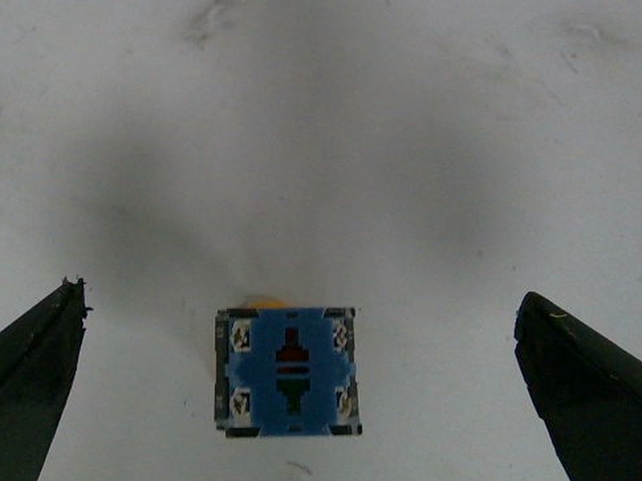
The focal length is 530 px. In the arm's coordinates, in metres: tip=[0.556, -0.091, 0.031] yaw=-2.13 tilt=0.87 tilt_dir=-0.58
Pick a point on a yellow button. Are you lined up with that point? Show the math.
Yellow button: at (288, 370)
Spot straight below the gripper: (277, 303)
Offset right in the picture: about 0.002 m
Offset up in the picture: about -0.015 m
Picture right, in the arm's axes = (cos(yaw), sin(yaw)) = (cos(-2.13), sin(-2.13)) = (-0.531, -0.848)
Picture up, in the arm's axes = (-sin(yaw), cos(yaw)) = (0.848, -0.531)
Move = offset right * picture right + offset up * picture up = 0.002 * (-0.531, -0.848) + (-0.015) * (0.848, -0.531) = (-0.014, 0.006) m
Target = tip + move = (0.556, -0.091) + (-0.014, 0.006) = (0.542, -0.085) m
Distance to move = sqrt((-0.014)^2 + 0.006^2) = 0.015 m
Lined up (within 0.02 m)? 0.015 < 0.02, so yes
